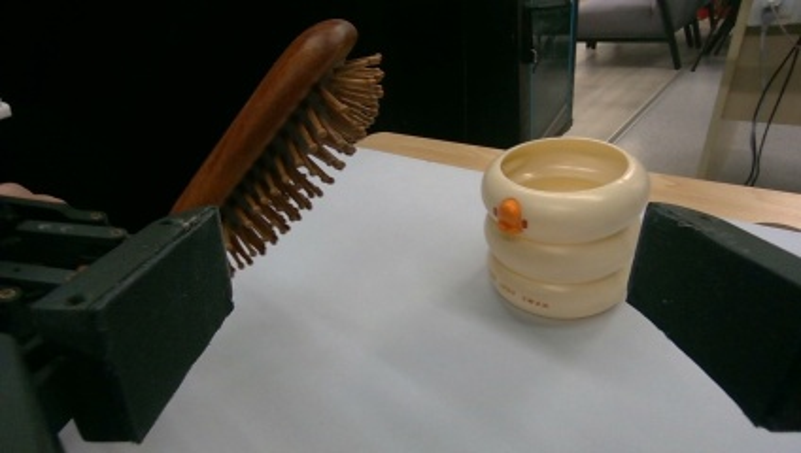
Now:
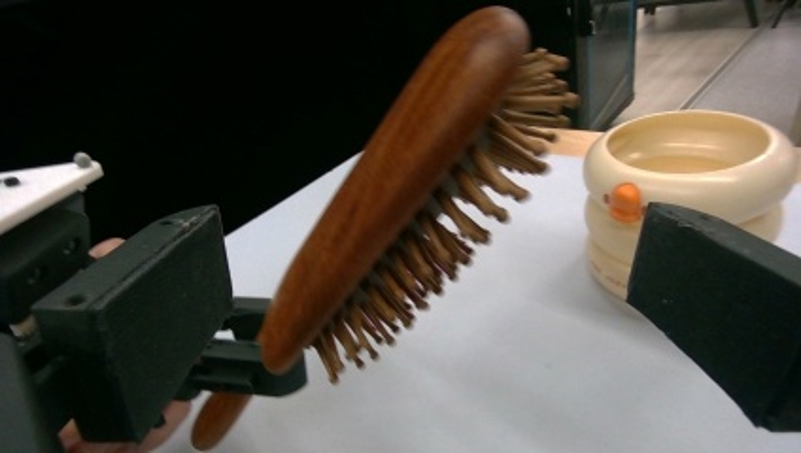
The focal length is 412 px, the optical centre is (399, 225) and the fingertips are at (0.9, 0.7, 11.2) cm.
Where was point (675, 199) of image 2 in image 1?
[552, 214]
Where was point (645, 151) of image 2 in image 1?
[537, 171]
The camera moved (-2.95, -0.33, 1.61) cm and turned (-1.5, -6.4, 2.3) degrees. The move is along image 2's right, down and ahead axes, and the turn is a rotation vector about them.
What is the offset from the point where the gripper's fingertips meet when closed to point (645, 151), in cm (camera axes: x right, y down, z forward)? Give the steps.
Match in image 1: (537, 171)
Lens distortion: small
Corrected for the turn = (537, 171) rotated by (1.5, 6.4, -2.3) degrees = (588, 151)
Disparity in x = 588 - 645 = -57 px
Pixels from centre = 588 - 399 = 189 px
Depth = (focal length * move right - pixels from centre * move ahead) / disparity = (412 * (-2.95) - 189 * 1.61) / (-57) = (-1215.4 - 304.29) / (-57) = -1519.69 / (-57) = 26.7 cm
Right of the camera = (x - centre x) * depth / focal length = (645 - 399) * 26.7 / 412 = 15.9 cm
Down from the camera = (y - centre y) * depth / focal length = (151 - 225) * 26.7 / 412 = -4.8 cm
Offset = (right, down, depth) - fingertips = (15.9, -4.8, 26.7) - (0.9, 0.7, 11.2) = (15.0, -5.5, 15.5) cm
Between the fingers? no
